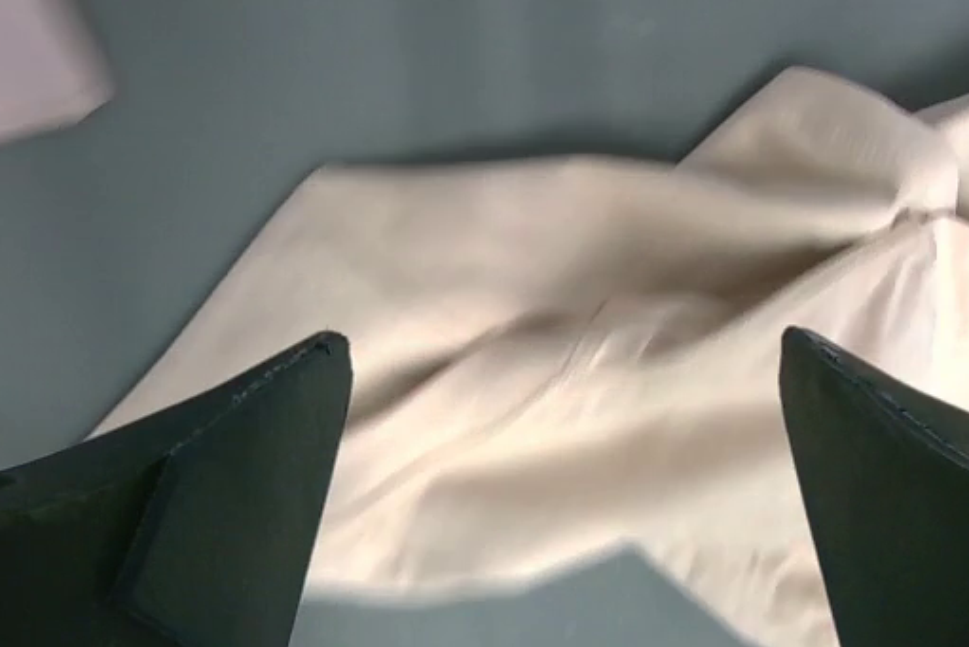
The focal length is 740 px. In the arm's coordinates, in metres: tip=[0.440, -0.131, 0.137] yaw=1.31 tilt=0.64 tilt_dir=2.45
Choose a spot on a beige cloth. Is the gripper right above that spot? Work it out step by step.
Beige cloth: at (566, 323)
Where the gripper would land: (476, 231)
Error right in the image ≈ 0.025 m
Error up in the image ≈ -0.029 m
Image right, in the arm's axes = (cos(yaw), sin(yaw)) = (cos(1.31), sin(1.31)) = (0.258, 0.966)
Image up, in the arm's axes = (-sin(yaw), cos(yaw)) = (-0.966, 0.258)
Move = error right × image right + error up × image up = 0.025 × (0.258, 0.966) + (-0.029) × (-0.966, 0.258) = (0.034, 0.017) m
New position = tip + move = (0.440, -0.131) + (0.034, 0.017) = (0.474, -0.114) m
Distance to move = √(0.034² + 0.017²) = 0.038 m
Lined up (within 0.02 m)? 0.038 ≥ 0.02, so no
